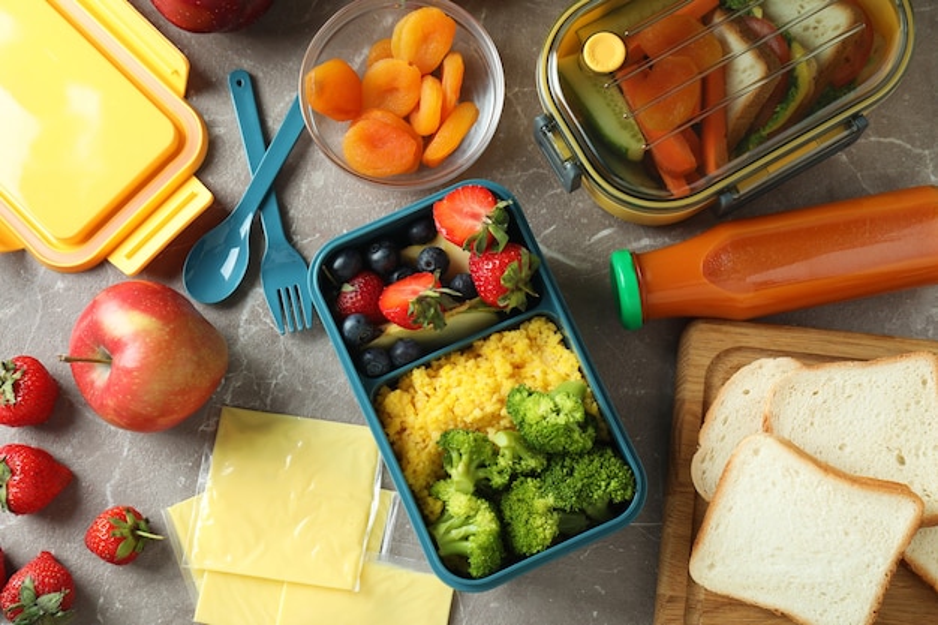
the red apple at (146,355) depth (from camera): 63.3 centimeters
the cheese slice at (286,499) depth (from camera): 67.1 centimeters
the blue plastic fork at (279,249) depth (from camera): 67.7 centimeters
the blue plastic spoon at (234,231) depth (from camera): 67.9 centimeters
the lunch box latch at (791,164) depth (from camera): 63.4 centimeters
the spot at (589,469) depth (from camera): 59.9 centimeters
